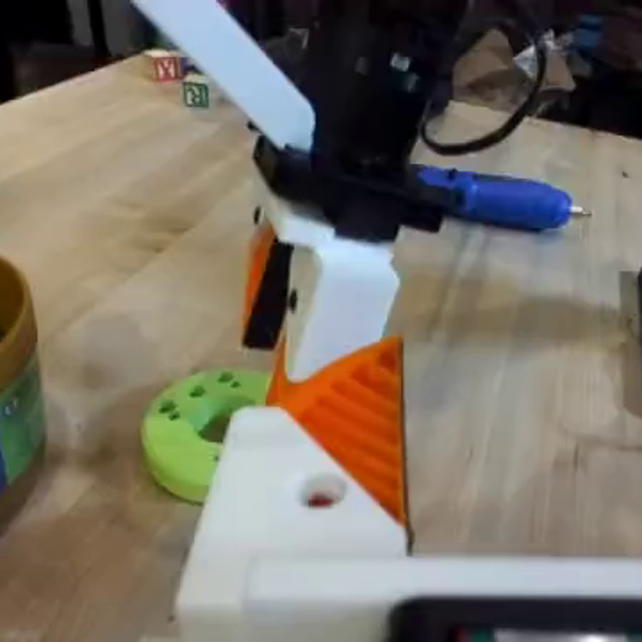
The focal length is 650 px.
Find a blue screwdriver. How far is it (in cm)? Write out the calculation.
Position in the image: (505, 202)
Edges: (497, 226), (504, 176)
Size in the image = √((504 - 497)² + (226 - 176)²) = 50 px
True size ≈ 4.7 cm
Distance from the camera = focal length · true size / size in the image = 650 · 4.7 / 50 = 61.1 cm
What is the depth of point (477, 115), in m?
0.92
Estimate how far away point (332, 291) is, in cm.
26.8
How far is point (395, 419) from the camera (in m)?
0.13
